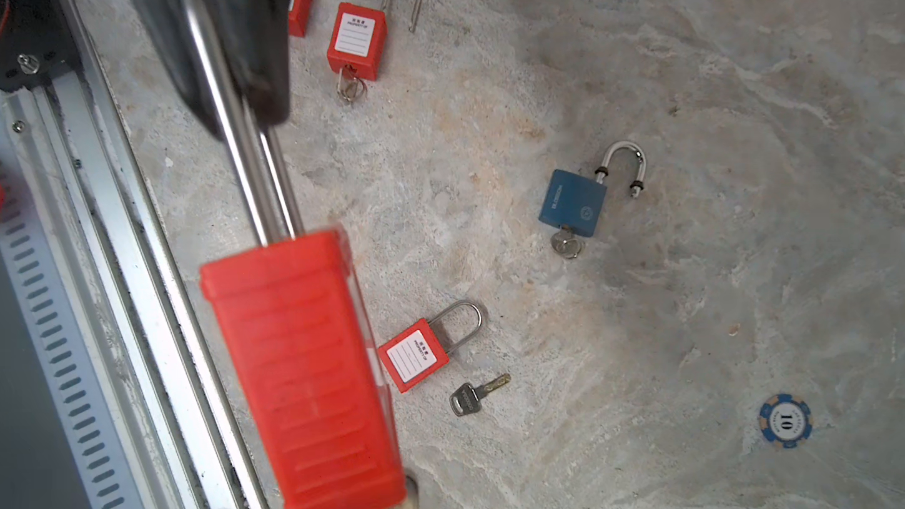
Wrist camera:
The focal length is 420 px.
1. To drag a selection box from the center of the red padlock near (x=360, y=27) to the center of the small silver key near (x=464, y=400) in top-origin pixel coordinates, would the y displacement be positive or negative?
Positive
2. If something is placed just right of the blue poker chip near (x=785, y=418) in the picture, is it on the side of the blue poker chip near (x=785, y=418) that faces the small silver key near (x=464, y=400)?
No
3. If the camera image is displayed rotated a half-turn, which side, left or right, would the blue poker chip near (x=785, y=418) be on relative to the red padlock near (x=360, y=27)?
Left
